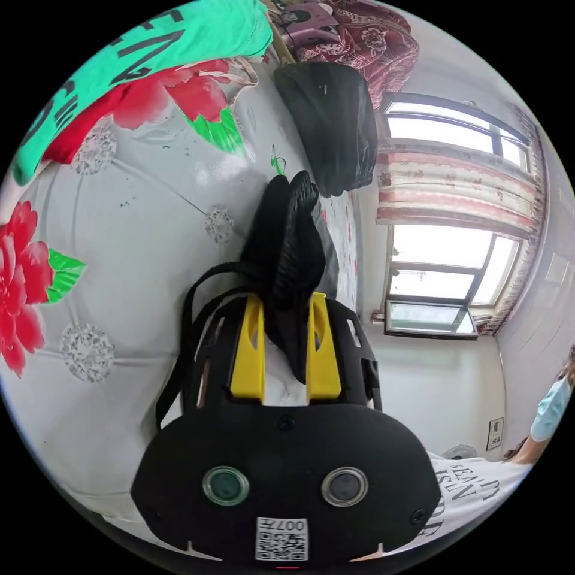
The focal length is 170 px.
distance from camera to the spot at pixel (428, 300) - 1.84 m
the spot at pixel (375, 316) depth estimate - 2.02 m
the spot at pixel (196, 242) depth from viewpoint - 0.10 m
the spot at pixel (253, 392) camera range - 0.06 m
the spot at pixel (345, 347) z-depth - 0.08 m
